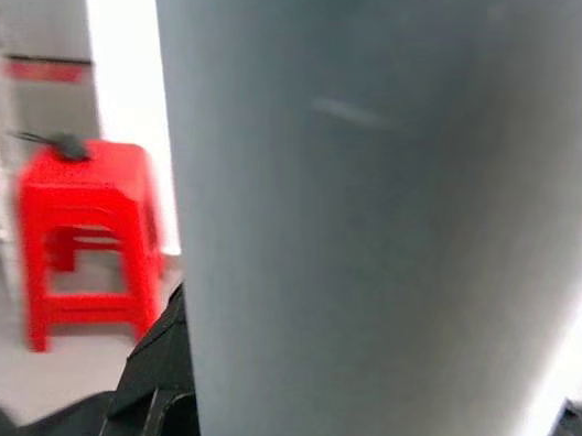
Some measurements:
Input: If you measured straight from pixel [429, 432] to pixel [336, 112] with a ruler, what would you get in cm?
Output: 4.1 cm.
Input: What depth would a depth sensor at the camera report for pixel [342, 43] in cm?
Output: 3.8 cm.
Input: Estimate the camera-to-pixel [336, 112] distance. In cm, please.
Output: 4.1 cm.
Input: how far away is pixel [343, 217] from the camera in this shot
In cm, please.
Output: 4.4 cm.
